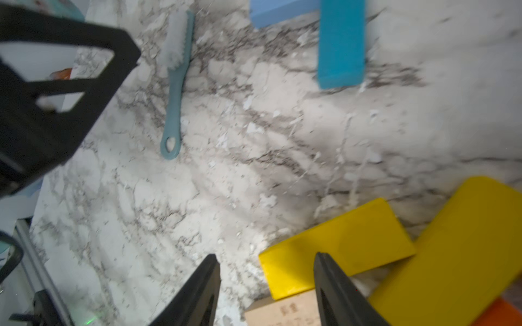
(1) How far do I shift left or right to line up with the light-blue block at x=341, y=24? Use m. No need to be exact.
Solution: It comes to 0.05 m right.
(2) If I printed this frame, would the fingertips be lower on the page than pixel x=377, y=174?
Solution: Yes.
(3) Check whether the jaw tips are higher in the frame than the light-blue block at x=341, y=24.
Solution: No.
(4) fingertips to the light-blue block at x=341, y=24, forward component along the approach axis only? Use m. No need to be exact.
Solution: Roughly 0.09 m.
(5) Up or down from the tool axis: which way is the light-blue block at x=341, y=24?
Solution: Move up.
